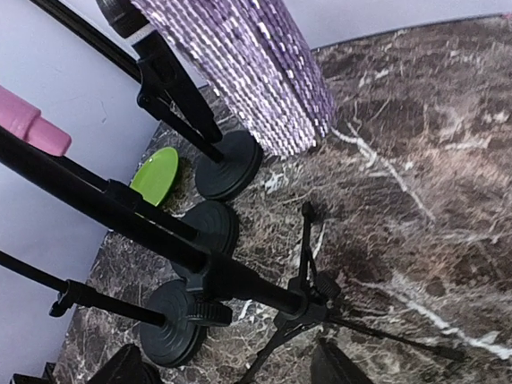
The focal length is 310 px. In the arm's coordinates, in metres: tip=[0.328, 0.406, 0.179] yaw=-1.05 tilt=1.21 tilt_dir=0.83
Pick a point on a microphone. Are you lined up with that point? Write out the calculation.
Microphone: at (165, 73)
Going straight down, the gripper lands at: (364, 373)
Error right in the image ≈ -0.086 m
Error up in the image ≈ 0.288 m
Image right, in the arm's axes = (cos(yaw), sin(yaw)) = (cos(-1.05), sin(-1.05)) = (0.498, -0.867)
Image up, in the arm's axes = (-sin(yaw), cos(yaw)) = (0.867, 0.498)
Move = error right × image right + error up × image up = -0.086 × (0.498, -0.867) + 0.288 × (0.867, 0.498) = (0.207, 0.218) m
Goal = tip + move = (0.328, 0.406) + (0.207, 0.218) = (0.535, 0.624) m
Length of the move = √(0.207² + 0.218²) = 0.301 m
Lined up (within 0.02 m)? 0.301 ≥ 0.02, so no
